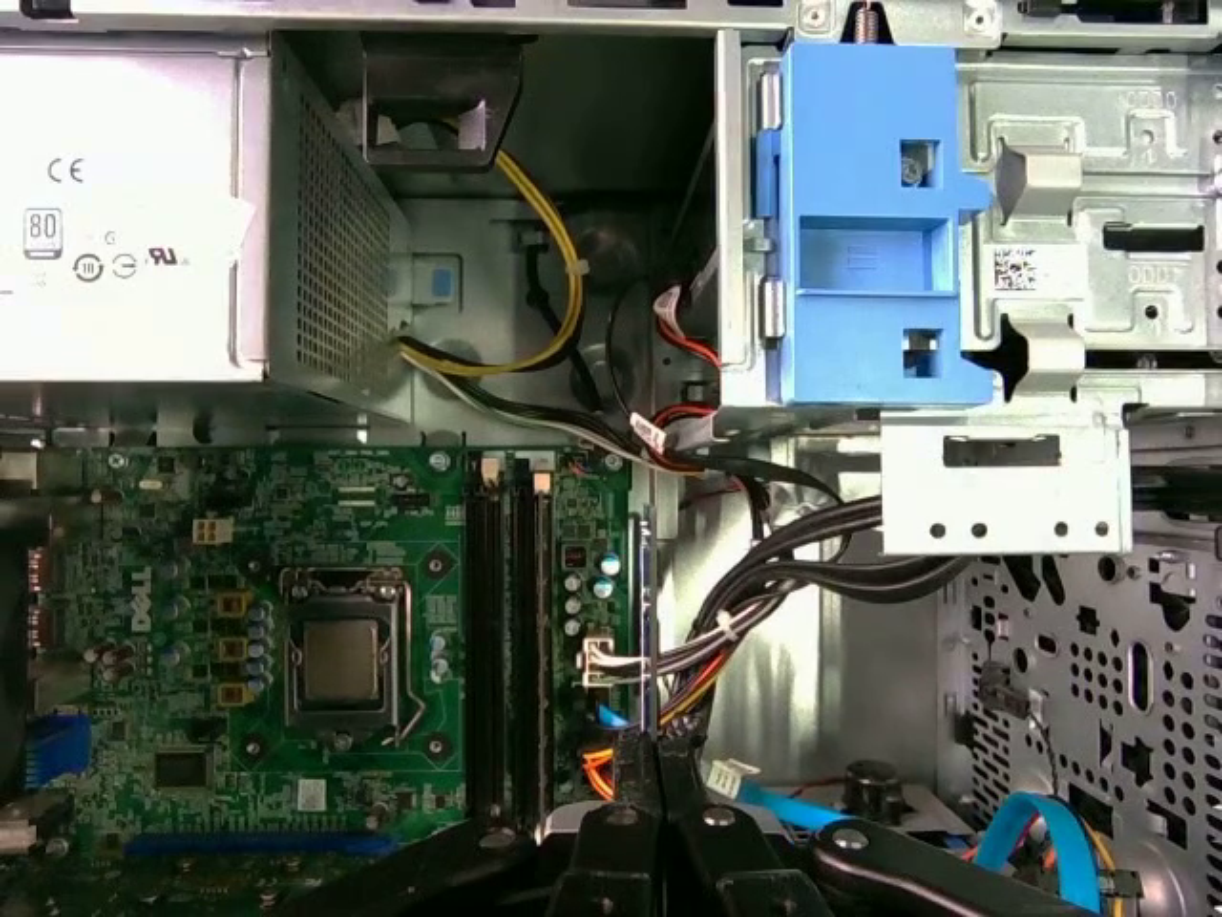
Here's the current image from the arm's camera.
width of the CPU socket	4.6 centimeters
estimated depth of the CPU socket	30.8 centimeters
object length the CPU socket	6.5 centimeters
